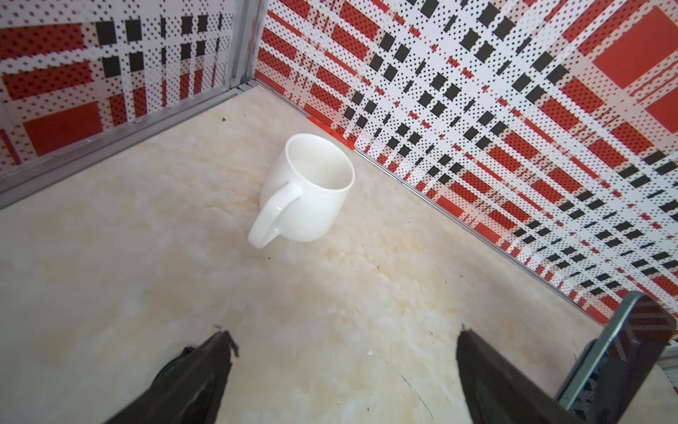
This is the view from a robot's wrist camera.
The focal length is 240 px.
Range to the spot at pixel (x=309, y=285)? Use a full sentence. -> The depth of the spot at pixel (x=309, y=285) is 10.3 inches.
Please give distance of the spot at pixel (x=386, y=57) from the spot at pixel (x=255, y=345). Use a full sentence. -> Going straight from the spot at pixel (x=386, y=57) to the spot at pixel (x=255, y=345) covers 17.5 inches.
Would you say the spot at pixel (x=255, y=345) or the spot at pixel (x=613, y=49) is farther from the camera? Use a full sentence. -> As for the spot at pixel (x=255, y=345) and the spot at pixel (x=613, y=49), the farther away is the spot at pixel (x=613, y=49).
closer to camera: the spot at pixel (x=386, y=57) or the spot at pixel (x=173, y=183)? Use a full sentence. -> Of the spot at pixel (x=386, y=57) and the spot at pixel (x=173, y=183), the lower depth value goes to the spot at pixel (x=173, y=183).
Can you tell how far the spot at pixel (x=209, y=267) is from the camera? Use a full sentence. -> From the lens, the spot at pixel (x=209, y=267) is about 8.8 inches away.
